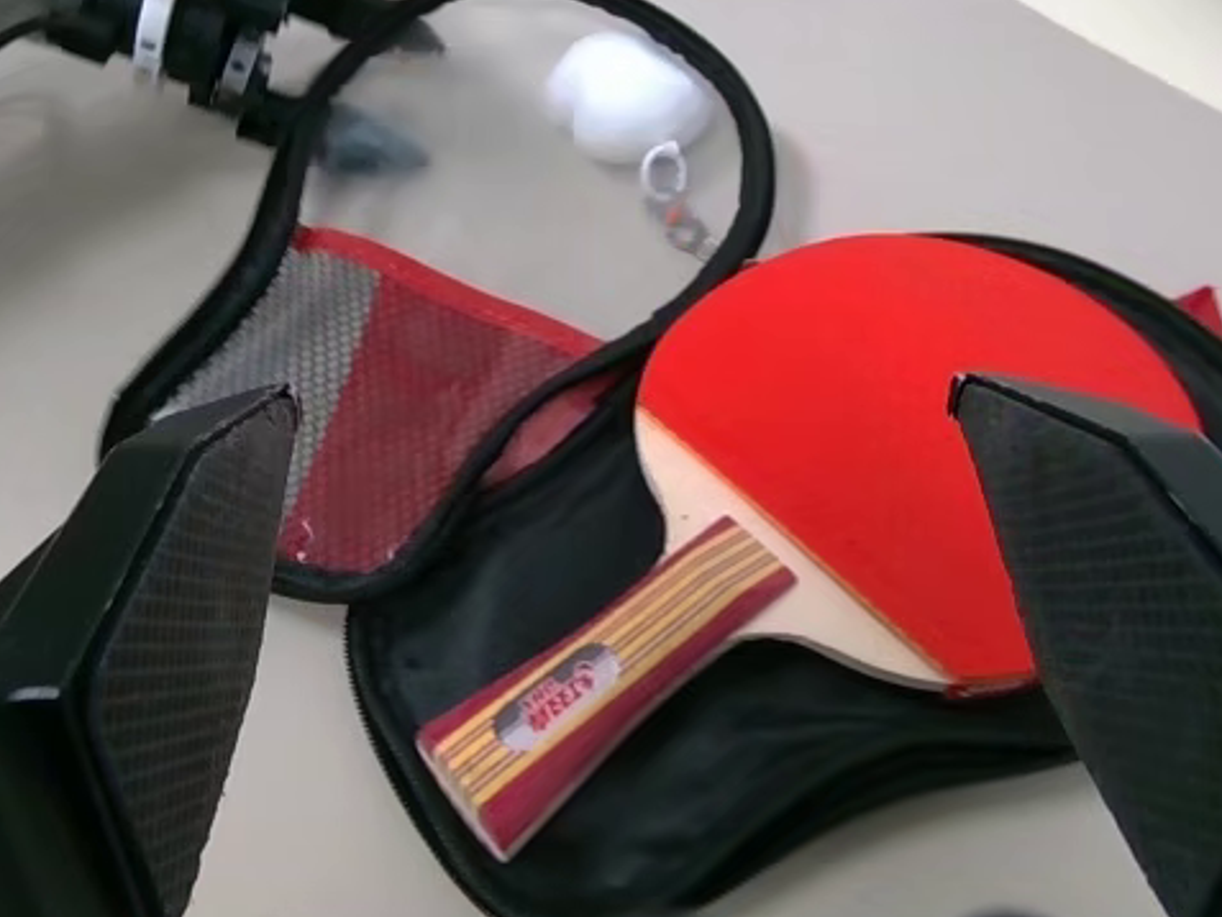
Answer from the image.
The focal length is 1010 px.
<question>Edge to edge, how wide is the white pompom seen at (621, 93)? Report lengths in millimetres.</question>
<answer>57</answer>
